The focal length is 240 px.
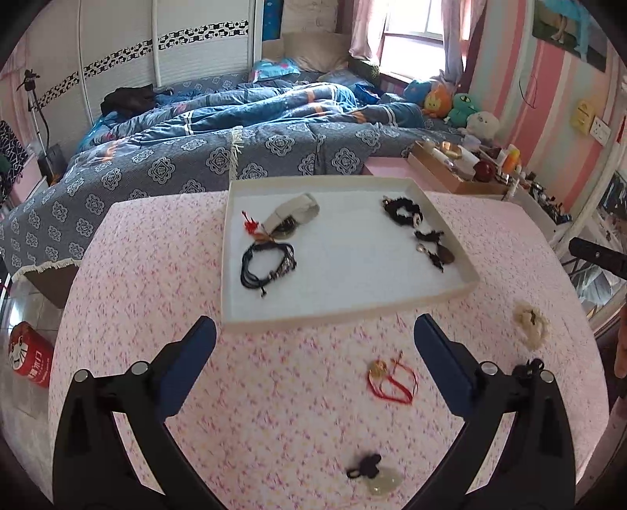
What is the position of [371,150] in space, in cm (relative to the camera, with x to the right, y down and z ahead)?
(17.9, -30.7, 68.4)

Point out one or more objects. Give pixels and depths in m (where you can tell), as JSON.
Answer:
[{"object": "white tray", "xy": [466, 290], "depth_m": 0.276}, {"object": "dark pendant cord", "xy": [442, 254]}, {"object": "beige-strap watch", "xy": [292, 212], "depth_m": 0.318}, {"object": "black cord bracelet", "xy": [267, 266]}, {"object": "cream scrunchie", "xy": [528, 321]}, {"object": "blue patterned quilt", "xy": [235, 141], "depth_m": 0.600}]

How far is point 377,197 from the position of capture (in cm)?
41.4

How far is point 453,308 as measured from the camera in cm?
28.1

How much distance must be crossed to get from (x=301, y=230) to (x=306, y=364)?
187 millimetres

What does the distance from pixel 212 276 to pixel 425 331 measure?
0.841ft

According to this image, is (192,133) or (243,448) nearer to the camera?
(243,448)

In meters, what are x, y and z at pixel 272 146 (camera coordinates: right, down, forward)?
(-0.110, -0.286, 0.620)

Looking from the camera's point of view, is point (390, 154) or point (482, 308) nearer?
point (482, 308)

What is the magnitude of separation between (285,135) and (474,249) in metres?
0.567

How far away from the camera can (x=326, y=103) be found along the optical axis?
1.122 meters

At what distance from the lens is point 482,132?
2.608ft

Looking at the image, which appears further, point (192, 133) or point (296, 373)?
point (192, 133)

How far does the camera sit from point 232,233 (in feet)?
1.081

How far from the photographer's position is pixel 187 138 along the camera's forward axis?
62.1 centimetres

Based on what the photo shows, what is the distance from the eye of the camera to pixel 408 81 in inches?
51.12

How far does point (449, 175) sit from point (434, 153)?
8.7 cm

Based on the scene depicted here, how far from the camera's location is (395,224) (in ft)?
1.222
